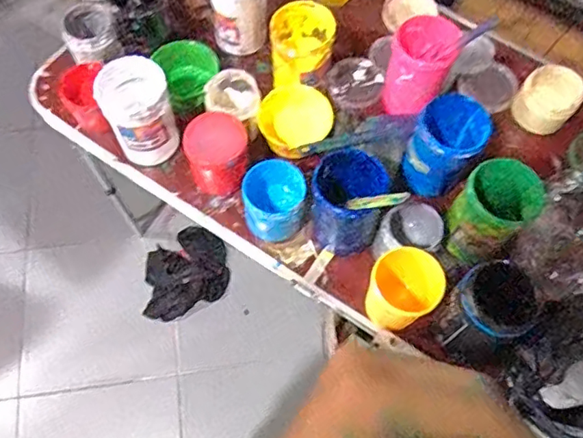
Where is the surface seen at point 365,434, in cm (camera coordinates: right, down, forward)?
(2.6, 7.5, 19.1)

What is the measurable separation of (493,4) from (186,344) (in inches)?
52.15

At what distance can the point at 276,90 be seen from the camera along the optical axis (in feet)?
2.811

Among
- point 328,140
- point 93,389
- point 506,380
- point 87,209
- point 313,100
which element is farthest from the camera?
point 87,209

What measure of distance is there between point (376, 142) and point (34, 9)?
144.6 cm

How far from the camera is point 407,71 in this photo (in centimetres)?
79.4

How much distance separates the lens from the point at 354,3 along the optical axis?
3.334ft

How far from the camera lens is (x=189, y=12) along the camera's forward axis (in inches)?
38.91

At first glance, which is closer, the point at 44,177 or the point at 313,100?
the point at 313,100

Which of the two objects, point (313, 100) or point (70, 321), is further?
point (70, 321)

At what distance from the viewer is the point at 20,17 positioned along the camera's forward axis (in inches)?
69.47

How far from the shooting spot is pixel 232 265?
57.70 inches

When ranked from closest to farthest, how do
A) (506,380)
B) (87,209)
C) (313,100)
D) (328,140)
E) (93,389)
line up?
(506,380) < (328,140) < (313,100) < (93,389) < (87,209)

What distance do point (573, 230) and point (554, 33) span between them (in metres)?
1.090

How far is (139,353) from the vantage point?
4.616ft

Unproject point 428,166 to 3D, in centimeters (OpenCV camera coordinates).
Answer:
(19.9, -7.6, 79.8)

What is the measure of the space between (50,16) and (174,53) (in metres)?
1.050

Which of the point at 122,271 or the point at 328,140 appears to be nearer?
the point at 328,140

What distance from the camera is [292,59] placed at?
0.836m

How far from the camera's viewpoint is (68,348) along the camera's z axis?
1.414 metres

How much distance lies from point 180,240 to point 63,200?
0.373 metres

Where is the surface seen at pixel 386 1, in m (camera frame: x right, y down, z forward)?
(0.173, -0.395, 0.993)

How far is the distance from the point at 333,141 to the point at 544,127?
1.138 feet
